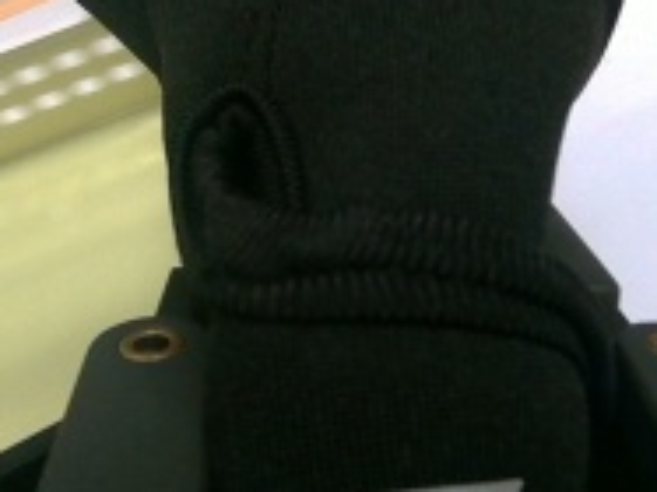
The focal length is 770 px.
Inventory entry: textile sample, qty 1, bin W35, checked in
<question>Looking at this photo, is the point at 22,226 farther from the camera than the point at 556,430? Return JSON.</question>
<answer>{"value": true}</answer>
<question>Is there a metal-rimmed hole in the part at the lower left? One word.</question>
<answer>Yes</answer>
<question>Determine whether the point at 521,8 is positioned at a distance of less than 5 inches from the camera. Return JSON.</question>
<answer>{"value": true}</answer>
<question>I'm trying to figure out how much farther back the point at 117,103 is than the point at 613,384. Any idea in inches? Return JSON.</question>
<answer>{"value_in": 8.4}</answer>
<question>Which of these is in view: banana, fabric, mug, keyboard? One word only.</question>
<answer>Fabric</answer>
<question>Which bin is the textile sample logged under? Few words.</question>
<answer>Bin W35</answer>
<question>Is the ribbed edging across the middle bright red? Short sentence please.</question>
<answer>No, the ribbed edging is black.</answer>
